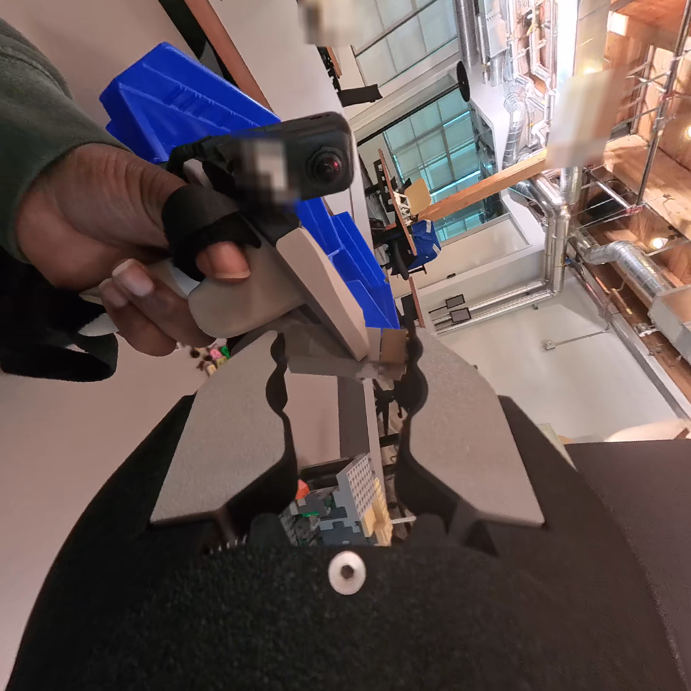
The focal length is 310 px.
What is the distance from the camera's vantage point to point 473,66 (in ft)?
16.747

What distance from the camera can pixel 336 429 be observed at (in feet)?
1.776

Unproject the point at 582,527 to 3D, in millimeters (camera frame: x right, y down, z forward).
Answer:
(45, 35, 58)

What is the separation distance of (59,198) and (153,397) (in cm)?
16.6

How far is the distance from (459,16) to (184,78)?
676.1 cm

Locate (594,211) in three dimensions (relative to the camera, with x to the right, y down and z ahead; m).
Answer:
(3.350, -1.779, 4.258)

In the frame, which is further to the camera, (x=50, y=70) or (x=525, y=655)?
(x=50, y=70)

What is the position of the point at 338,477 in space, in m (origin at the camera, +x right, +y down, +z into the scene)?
(-0.008, 0.140, 0.323)

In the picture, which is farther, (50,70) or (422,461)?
(50,70)

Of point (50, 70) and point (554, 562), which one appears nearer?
point (554, 562)

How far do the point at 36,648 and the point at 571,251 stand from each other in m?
6.222

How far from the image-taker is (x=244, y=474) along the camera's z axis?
0.223 ft

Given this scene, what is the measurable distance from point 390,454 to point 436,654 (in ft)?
9.959

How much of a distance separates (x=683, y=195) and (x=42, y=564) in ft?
15.260

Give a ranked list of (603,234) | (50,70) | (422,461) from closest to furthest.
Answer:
(422,461)
(50,70)
(603,234)

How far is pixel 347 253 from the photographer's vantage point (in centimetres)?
80.8

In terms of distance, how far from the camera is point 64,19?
0.309 m

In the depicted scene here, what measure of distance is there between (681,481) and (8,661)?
705 millimetres

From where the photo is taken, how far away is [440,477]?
0.067 m

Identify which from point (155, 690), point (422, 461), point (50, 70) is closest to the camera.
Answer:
point (155, 690)

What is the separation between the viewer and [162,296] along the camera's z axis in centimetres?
14.0

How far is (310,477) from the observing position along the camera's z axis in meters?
0.408

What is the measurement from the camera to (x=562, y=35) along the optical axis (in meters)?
2.949
